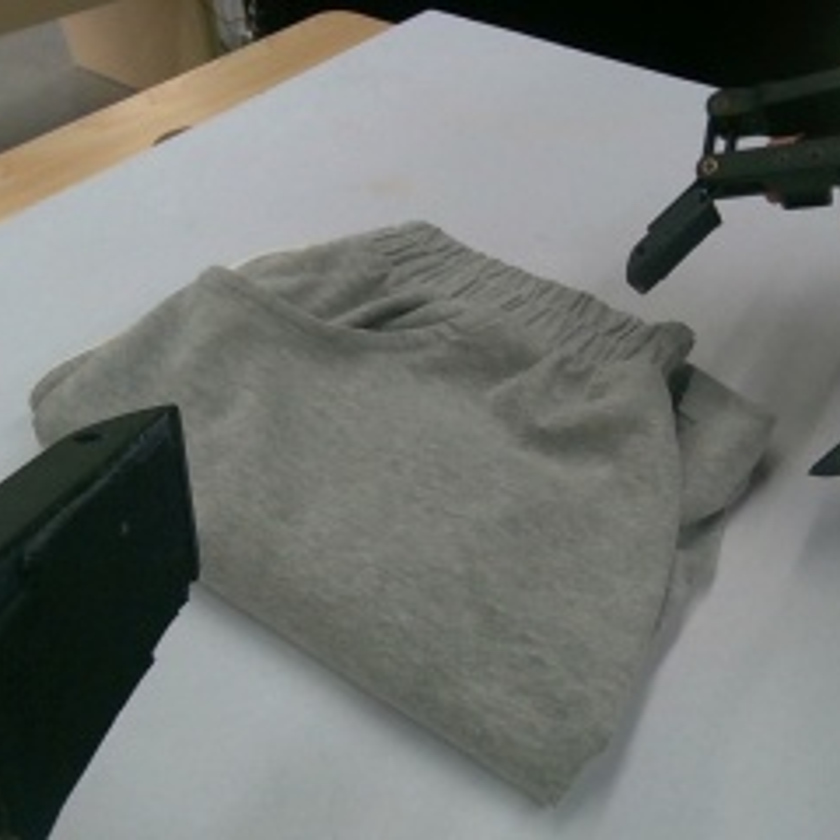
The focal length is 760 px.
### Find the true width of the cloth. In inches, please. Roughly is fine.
about 8 in

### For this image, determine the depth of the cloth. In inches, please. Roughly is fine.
about 10 in

